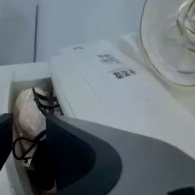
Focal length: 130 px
Comparing how far the surface at [24, 86] and the surface at [16, 8] are from the camera, the nearer is the surface at [24, 86].
Comparing how far the surface at [102, 87] and the surface at [63, 55] are from the camera, the nearer is the surface at [102, 87].
Comparing how far the surface at [44, 100] and the surface at [109, 72] are from the camera, the nearer is the surface at [44, 100].
The surface at [107, 87] has a depth from the camera of sixteen centimetres.
From the surface at [44, 100] to the surface at [63, 55] it is eight centimetres.
